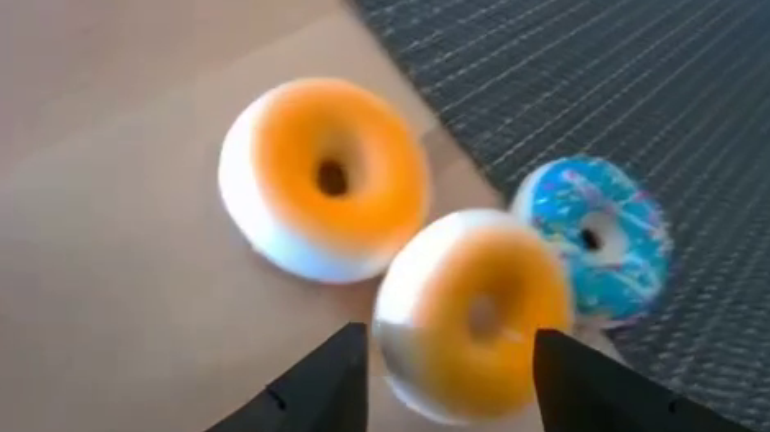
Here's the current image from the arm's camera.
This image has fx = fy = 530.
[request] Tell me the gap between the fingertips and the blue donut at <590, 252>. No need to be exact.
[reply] The Euclidean distance from the gripper fingertips to the blue donut at <590, 252> is 67mm.
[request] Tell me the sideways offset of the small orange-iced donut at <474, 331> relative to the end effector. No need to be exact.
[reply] The lateral offset of the small orange-iced donut at <474, 331> from the gripper fingertips is 3mm right.
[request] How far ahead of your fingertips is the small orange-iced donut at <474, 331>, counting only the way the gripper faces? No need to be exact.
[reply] In the gripper's forward direction, the gap from the tips to the small orange-iced donut at <474, 331> measures 5mm.
